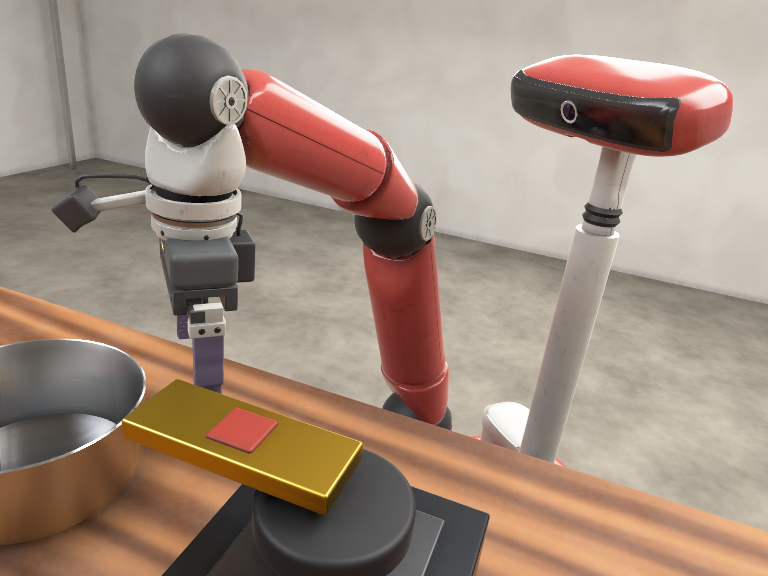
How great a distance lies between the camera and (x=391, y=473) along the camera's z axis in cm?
33.9

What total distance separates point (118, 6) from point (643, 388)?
4032 millimetres

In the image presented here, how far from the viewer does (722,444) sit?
1962 millimetres

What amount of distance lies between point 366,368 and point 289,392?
154.2 centimetres

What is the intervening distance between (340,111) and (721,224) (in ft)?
7.51

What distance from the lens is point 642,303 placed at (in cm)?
299.0

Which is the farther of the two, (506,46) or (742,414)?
(506,46)

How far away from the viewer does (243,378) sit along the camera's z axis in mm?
652

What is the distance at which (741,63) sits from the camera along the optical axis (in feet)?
9.24

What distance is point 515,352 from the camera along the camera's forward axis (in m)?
2.39

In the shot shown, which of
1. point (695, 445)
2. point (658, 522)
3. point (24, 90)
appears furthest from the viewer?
point (24, 90)

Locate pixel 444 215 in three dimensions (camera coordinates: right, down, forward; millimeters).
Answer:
(382, -457, 3646)

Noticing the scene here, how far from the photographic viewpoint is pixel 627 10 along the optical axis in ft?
9.54

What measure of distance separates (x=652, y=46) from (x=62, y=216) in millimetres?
3187

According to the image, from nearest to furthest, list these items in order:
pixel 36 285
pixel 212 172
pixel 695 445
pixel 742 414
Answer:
pixel 212 172
pixel 695 445
pixel 742 414
pixel 36 285

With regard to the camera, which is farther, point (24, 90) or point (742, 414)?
point (24, 90)

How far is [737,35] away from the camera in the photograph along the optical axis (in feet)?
9.13

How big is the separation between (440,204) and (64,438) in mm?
3235

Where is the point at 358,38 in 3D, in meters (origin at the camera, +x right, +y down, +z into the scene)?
(-0.152, -1.486, 3.443)

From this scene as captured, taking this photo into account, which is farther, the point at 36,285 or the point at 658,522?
the point at 36,285

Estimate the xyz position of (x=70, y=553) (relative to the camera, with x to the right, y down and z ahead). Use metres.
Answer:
(-0.232, 0.197, 0.428)

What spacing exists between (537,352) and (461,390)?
0.49 m

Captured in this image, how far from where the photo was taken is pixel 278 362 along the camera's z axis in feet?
7.03
